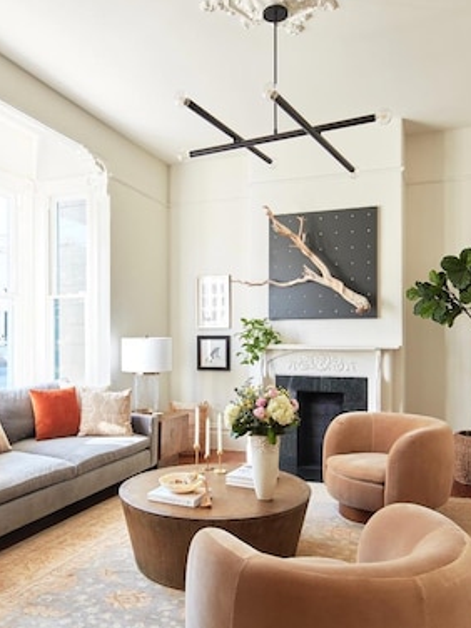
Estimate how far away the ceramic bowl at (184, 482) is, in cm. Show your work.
Opposite edges: (159, 482), (204, 482)
Actual size ≈ 25.4 cm
Apparent size = 204 − 159 = 45 px
Focal length ≈ 550 px
Distance from the camera = focal length × actual size / apparent size = 550 × 25.4 / 45 = 310.4 cm
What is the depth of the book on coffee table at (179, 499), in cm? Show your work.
Opposite edges: (147, 493), (206, 502)
Actual size ≈ 30.5 cm
Apparent size = √((206 − 147)² + (502 − 493)²) = 60 px
Distance from the camera = focal length × actual size / apparent size = 550 × 30.5 / 60 = 279.6 cm
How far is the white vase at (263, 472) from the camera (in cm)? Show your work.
Opposite edges: (262, 435), (264, 500)
Actual size ≈ 33.8 cm
Apparent size = √((264 − 262)² + (500 − 435)²) = 65 px
Distance from the camera = focal length × actual size / apparent size = 550 × 33.8 / 65 = 286.0 cm
